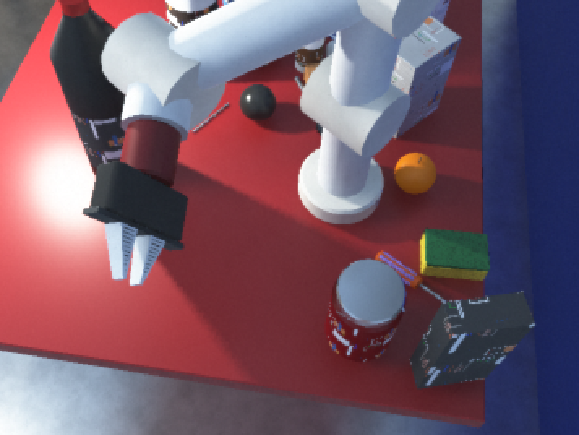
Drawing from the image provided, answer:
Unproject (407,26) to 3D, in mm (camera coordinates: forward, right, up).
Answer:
(623, 116, 187)

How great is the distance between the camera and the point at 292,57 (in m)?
1.081

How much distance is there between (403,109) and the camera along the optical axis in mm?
771

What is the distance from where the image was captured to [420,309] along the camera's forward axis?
855 mm

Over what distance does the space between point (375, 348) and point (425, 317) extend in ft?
0.362

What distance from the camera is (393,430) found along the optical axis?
145.5 cm

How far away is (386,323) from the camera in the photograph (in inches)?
28.36

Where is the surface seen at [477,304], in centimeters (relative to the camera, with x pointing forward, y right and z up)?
(66.4, 19.4, -8.9)

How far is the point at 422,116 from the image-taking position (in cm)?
101.0

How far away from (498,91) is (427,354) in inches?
57.23

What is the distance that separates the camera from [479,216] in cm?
93.2

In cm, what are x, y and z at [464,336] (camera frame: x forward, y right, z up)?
(65.3, 17.7, -12.0)

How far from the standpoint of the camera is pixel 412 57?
87.6cm

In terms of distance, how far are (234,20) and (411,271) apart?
0.411 m

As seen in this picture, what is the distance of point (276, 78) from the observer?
105.5 cm
